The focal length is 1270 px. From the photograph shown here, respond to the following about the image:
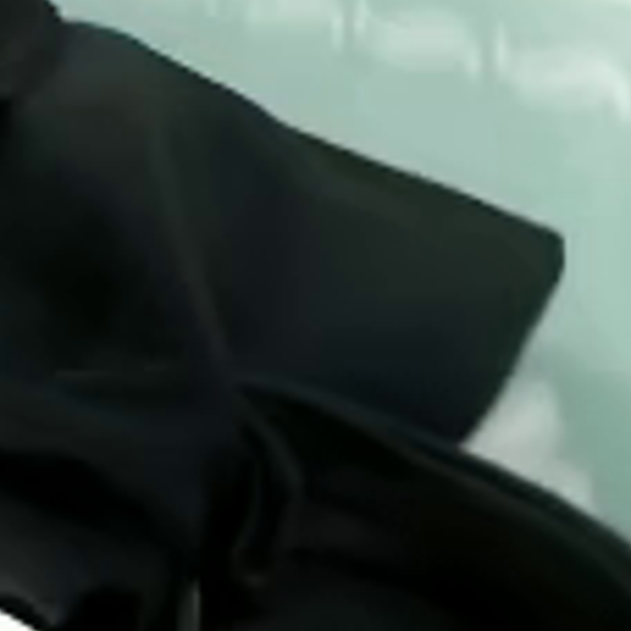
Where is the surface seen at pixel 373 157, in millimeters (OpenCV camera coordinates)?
(14, -39, 319)

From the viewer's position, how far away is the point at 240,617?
0.169 meters

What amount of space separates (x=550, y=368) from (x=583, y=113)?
59 mm

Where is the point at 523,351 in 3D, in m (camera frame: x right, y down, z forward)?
(0.049, 0.009, 0.309)

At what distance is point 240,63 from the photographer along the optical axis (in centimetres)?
33.2

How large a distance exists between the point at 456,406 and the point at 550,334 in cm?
2.8

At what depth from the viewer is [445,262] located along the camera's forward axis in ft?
1.002

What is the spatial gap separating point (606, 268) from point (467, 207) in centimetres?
3.5

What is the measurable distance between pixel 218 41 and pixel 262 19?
0.045ft

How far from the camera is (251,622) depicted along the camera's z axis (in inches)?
6.57

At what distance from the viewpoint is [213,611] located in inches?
6.73

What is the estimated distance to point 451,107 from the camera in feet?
1.020

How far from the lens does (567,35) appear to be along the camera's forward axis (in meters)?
0.298

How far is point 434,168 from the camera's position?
31.5 centimetres

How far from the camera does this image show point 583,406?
0.306 m

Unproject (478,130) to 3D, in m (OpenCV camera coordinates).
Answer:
(0.038, -0.044, 0.309)

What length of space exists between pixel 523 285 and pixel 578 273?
12mm
